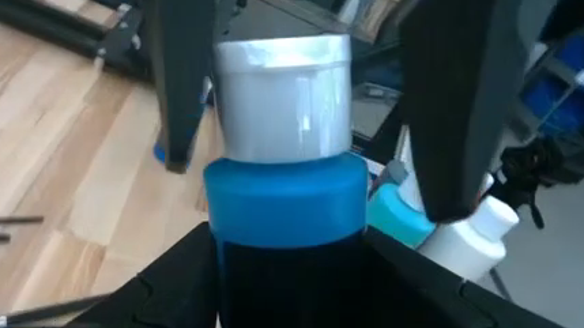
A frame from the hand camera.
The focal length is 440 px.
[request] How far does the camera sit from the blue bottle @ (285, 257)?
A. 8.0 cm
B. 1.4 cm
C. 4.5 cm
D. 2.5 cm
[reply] A.
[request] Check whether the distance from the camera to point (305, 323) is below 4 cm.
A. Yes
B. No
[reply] B.
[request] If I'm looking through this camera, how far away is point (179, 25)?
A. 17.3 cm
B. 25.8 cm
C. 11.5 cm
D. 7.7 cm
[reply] D.
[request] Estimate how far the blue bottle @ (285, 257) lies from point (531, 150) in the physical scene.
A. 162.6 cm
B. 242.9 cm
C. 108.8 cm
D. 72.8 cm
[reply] D.
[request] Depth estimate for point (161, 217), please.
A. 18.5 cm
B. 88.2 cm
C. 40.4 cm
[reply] C.
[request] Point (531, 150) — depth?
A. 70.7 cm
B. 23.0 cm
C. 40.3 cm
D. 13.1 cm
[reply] A.
